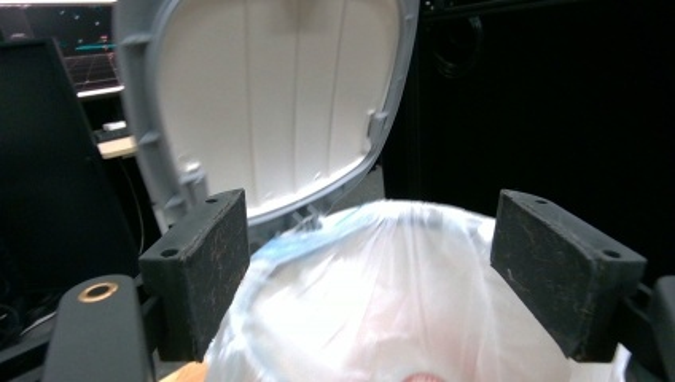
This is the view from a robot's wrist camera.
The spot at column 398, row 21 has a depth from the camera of 0.238 m.
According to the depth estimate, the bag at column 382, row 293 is 0.303 m from the camera.
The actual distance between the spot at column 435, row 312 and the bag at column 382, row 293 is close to 0.047 m.
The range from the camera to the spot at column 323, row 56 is 0.216 m.
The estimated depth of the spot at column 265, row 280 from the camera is 0.234 m.
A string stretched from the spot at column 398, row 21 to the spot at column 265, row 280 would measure 0.200 m.
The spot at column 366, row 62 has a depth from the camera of 0.244 m.
